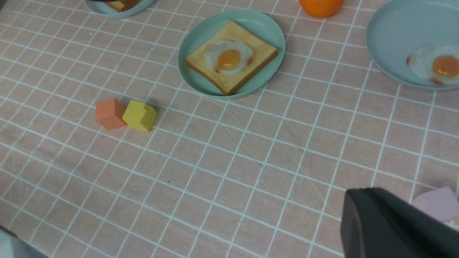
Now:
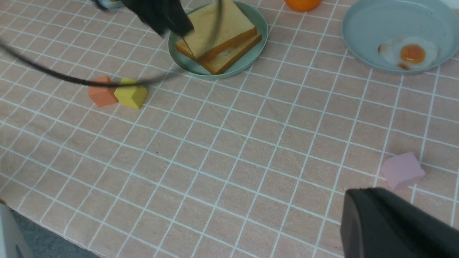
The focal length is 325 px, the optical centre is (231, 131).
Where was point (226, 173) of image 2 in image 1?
[242, 205]
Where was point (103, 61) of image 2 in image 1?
[110, 79]
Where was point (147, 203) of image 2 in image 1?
[160, 239]
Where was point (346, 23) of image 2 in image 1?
[371, 31]
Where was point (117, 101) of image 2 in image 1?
[125, 124]
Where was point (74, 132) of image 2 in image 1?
[82, 159]
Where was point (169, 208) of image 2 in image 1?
[183, 244]
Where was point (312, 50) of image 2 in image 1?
[333, 62]
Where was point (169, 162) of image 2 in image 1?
[182, 192]
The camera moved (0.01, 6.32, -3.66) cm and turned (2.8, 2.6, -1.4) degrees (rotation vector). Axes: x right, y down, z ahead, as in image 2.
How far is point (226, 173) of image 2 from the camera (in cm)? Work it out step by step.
Match in image 1: (242, 205)
Lens distortion: small
Without the rotation = (242, 205) rotated by (-2.8, -2.6, 1.4) degrees = (225, 222)
Shift in y = 222 - 173 = 49 px
Pixels from centre = 222 - 131 = 91 px
Depth = (focal length · move down - pixels from centre · move ahead) / shift = (325 · 6.32 - 91 · (-3.66)) / 49 = (2054 - (-333.06)) / 49 = 2387.06 / 49 = 48.7 cm
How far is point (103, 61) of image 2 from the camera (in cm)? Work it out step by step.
Match in image 1: (110, 79)
Lens distortion: small
Without the rotation = (110, 79) rotated by (-2.8, -2.6, 1.4) degrees = (95, 91)
Shift in y = 91 - 61 = 30 px
Pixels from centre = 91 - 131 = -40 px
Depth = (focal length · move down - pixels from centre · move ahead) / shift = (325 · 6.32 - (-40) · (-3.66)) / 30 = (2054 - 146.4) / 30 = 1907.6 / 30 = 63.6 cm
